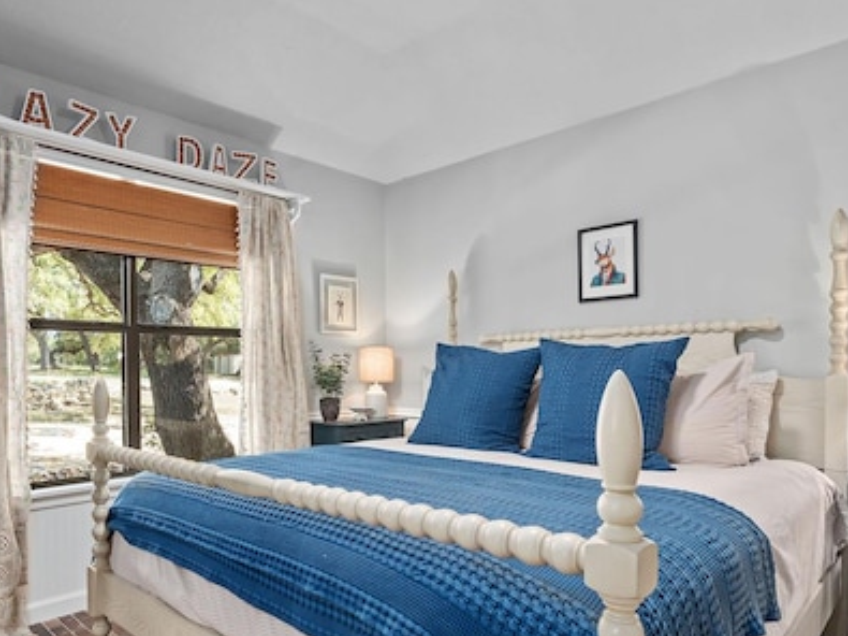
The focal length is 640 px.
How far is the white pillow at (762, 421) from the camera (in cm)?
263.9
